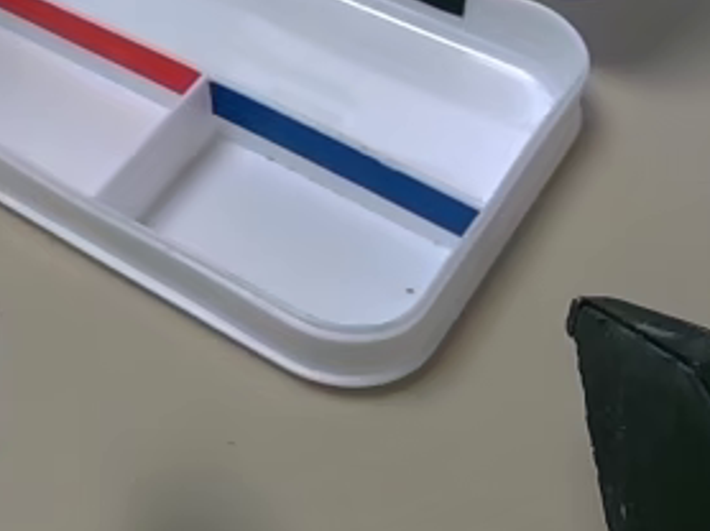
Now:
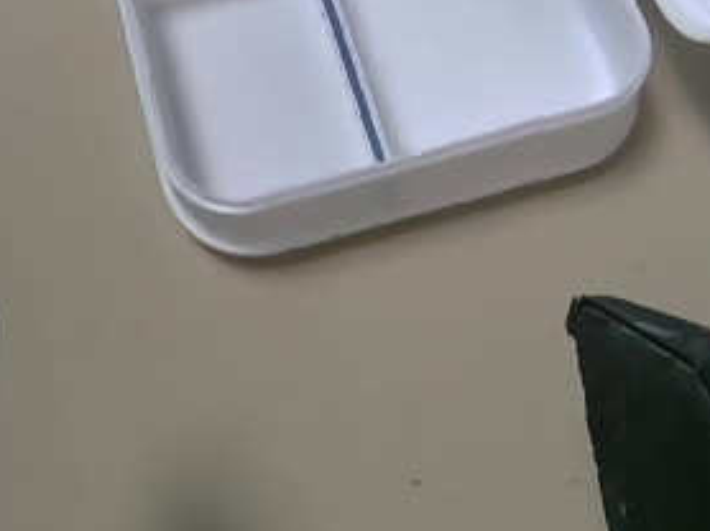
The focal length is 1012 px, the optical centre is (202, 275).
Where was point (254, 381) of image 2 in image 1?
out of view
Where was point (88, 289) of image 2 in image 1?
out of view
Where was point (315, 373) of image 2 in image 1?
out of view
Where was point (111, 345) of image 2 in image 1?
out of view
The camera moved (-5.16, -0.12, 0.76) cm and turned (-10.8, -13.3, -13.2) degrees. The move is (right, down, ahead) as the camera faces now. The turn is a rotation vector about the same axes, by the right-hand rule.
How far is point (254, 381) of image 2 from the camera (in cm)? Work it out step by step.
Same point in image 1: out of view, so can't triangulate
Depth ≈ 16.8 cm
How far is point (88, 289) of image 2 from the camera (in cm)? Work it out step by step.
Same point in image 1: out of view, so can't triangulate
Depth ≈ 18.2 cm
